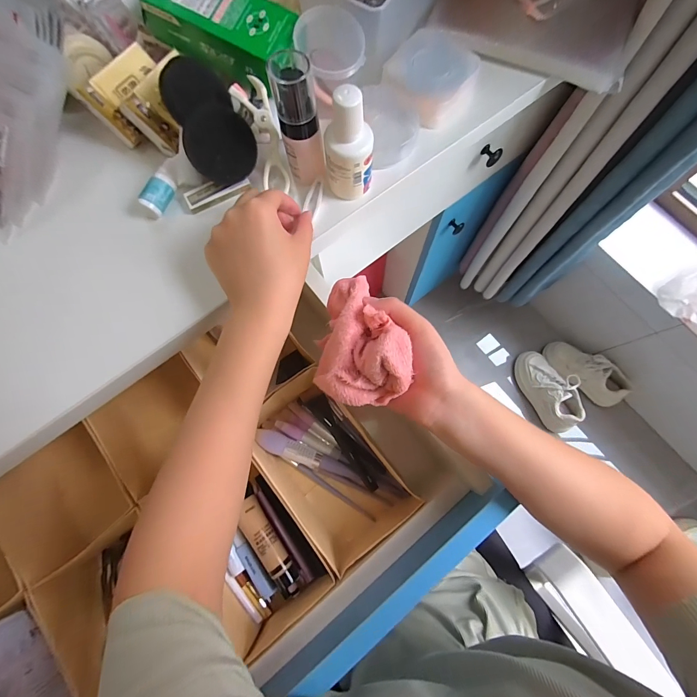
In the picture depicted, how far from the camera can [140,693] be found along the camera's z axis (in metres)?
0.187

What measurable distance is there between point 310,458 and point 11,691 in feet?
1.010

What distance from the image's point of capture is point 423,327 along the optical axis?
0.860ft

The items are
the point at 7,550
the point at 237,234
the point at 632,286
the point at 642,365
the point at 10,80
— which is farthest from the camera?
the point at 642,365

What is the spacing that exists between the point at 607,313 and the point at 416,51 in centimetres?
84.7

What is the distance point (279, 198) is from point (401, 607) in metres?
0.353

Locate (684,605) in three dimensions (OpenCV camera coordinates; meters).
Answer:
(0.215, 0.164, 0.209)

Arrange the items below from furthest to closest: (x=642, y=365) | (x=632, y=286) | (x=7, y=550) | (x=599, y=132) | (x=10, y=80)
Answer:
(x=642, y=365), (x=632, y=286), (x=599, y=132), (x=7, y=550), (x=10, y=80)

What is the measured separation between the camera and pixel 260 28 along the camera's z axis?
0.972 feet

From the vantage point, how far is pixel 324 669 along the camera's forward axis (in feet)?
0.879

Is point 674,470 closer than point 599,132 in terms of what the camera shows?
No

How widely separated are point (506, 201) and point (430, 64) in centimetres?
39.7

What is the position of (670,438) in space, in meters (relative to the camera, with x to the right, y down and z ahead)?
(0.952, 0.265, 0.960)

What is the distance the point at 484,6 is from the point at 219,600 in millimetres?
641

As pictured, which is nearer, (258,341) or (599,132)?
(258,341)

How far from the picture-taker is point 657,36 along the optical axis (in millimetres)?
351

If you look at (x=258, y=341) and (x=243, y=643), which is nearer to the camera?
(x=258, y=341)

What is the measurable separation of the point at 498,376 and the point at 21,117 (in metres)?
2.246

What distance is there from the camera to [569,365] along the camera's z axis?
99.1 cm

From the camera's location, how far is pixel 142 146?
0.349 m

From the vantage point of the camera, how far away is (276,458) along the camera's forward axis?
0.415 m

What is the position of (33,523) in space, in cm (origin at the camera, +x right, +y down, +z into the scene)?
(-34.0, 18.9, 38.2)

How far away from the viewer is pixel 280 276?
26.2 centimetres
